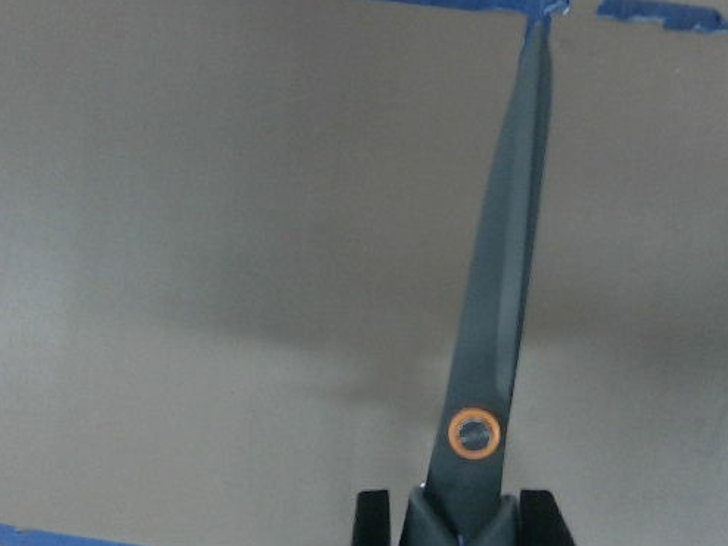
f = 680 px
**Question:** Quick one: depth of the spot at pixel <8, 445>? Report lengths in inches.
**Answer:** The camera is 11.4 inches from the spot at pixel <8, 445>.

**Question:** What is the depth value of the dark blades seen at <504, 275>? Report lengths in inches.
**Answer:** It's 5.9 inches away.

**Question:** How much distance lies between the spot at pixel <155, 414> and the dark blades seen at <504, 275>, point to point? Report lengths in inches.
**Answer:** 7.3 inches

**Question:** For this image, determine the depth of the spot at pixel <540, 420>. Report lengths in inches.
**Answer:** Somewhere near 10.5 inches.

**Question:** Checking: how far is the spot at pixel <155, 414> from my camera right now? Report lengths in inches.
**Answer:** The depth is 11.1 inches.

